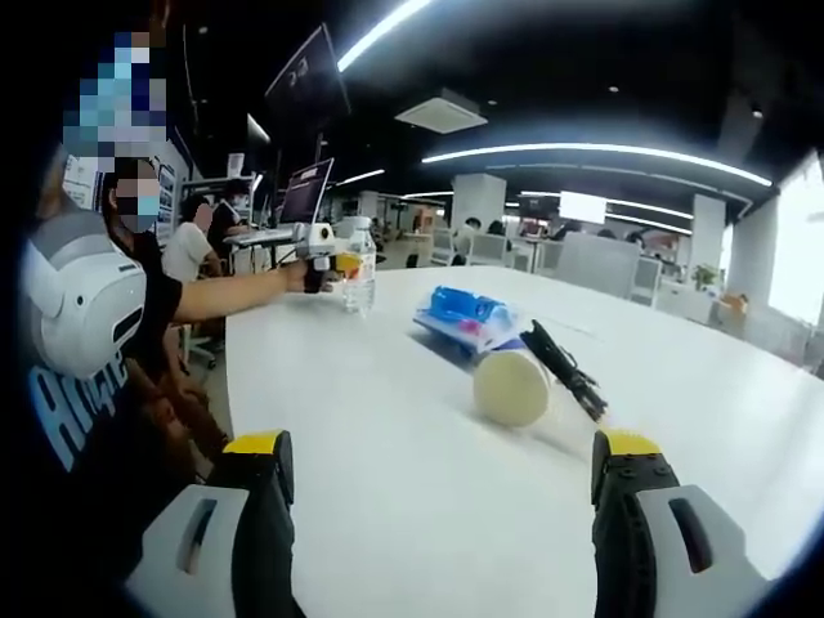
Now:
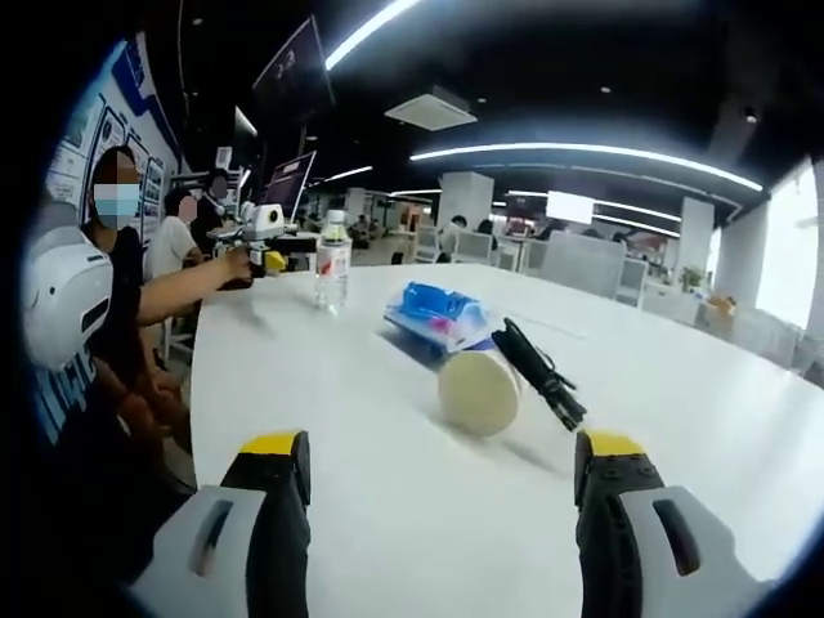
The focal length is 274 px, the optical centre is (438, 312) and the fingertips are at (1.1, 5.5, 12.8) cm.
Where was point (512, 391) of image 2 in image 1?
[543, 387]
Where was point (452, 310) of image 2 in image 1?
[481, 313]
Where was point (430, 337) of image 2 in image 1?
[460, 339]
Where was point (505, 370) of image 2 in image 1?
[537, 367]
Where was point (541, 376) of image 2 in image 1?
[567, 373]
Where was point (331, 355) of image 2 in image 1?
[365, 357]
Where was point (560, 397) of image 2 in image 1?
[585, 391]
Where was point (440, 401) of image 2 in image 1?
[474, 398]
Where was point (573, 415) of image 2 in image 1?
[596, 406]
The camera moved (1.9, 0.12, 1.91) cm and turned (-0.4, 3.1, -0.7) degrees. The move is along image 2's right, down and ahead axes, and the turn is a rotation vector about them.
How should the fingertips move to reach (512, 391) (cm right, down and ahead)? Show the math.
Match in image 1: (543, 387)
Lens distortion: too large to triangulate
Depth: about 19.7 cm
Right of the camera: about 5.7 cm
Down from the camera: about 6.0 cm
From the fingertips = (right, down, depth) - fingertips = (5.7, 6.0, 19.7) - (1.1, 5.5, 12.8) = (4.6, 0.5, 6.9) cm
Would closing now pinch that exact spot? no
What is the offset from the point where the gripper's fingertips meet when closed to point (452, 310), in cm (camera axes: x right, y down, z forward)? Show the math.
Match in image 1: (481, 313)
Lens distortion: small
With the camera's turn undone = (481, 313) rotated by (0.4, -3.1, 0.7) degrees = (466, 312)
Shift in x = 466 - 452 = 14 px
Pixels from centre = 466 - 438 = 28 px
Depth = (focal length * move right - pixels from centre * move ahead) / shift = (274 * 1.9 - 28 * 1.91) / 14 = (520.6 - 53.48) / 14 = 467.12 / 14 = 33.4 cm
Right of the camera = (x - centre x) * depth / focal length = (452 - 438) * 33.4 / 274 = 1.7 cm
Down from the camera = (y - centre y) * depth / focal length = (310 - 312) * 33.4 / 274 = -0.2 cm
From the fingertips = (right, down, depth) - fingertips = (1.7, -0.2, 33.4) - (1.1, 5.5, 12.8) = (0.6, -5.7, 20.6) cm
Would closing now pinch that exact spot? no
